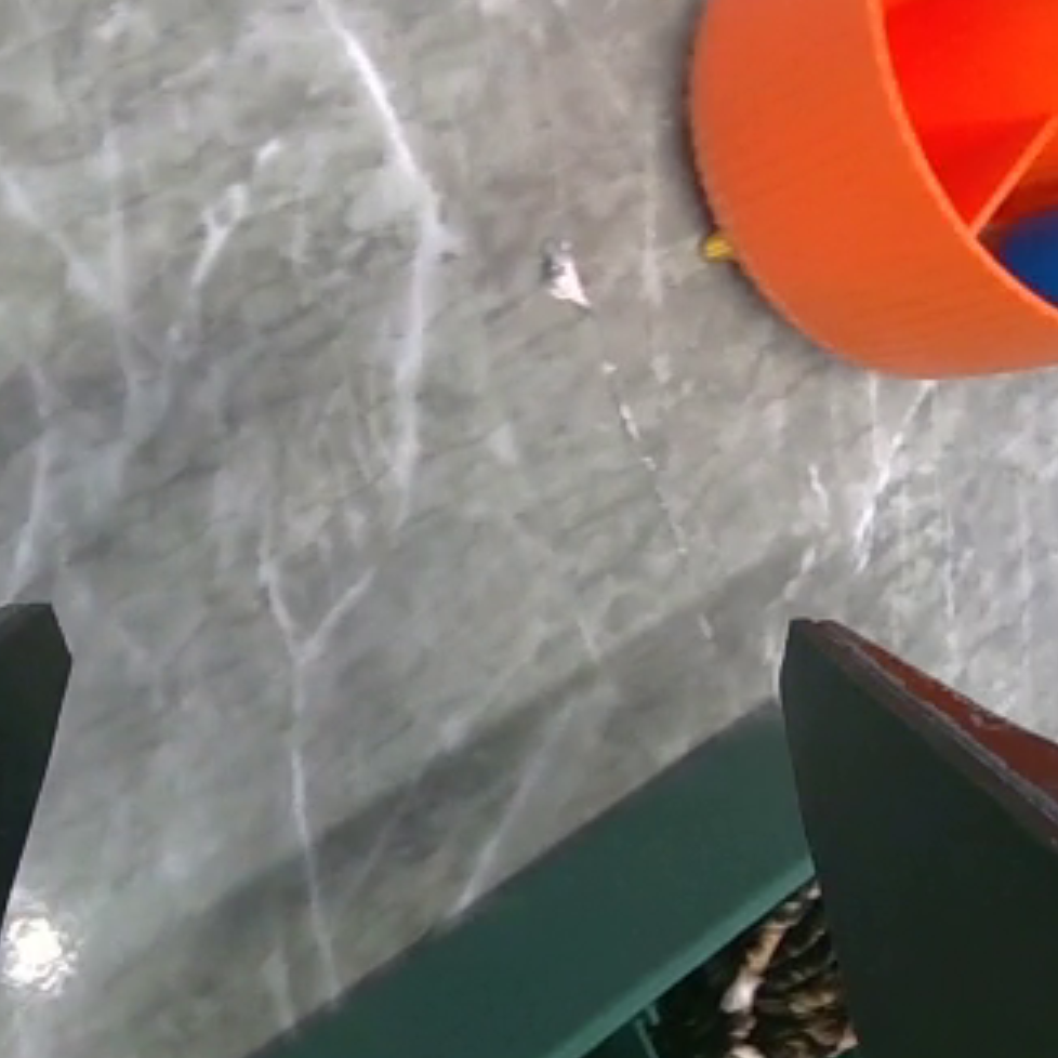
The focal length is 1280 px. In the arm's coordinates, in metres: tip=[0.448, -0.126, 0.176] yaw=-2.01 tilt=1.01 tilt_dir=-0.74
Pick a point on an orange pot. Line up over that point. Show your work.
Orange pot: pixel (933, 60)
Going straight down, the gripper lands at: (151, 600)
Offset right in the image: about 0.174 m
Offset up in the image: about 0.135 m
Image right, in the arm's axes = (cos(yaw), sin(yaw)) = (cos(-2.01), sin(-2.01)) = (-0.425, -0.905)
Image up, in the arm's axes = (-sin(yaw), cos(yaw)) = (0.905, -0.425)
Move = offset right * image right + offset up * image up = 0.174 * (-0.425, -0.905) + 0.135 * (0.905, -0.425) = (0.048, -0.215) m
New position = tip + move = (0.448, -0.126) + (0.048, -0.215) = (0.496, -0.341) m
Distance to move = sqrt(0.048^2 + (-0.215)^2) = 0.220 m
Already lined up (within 0.02 m)? 0.220 >= 0.02, so no
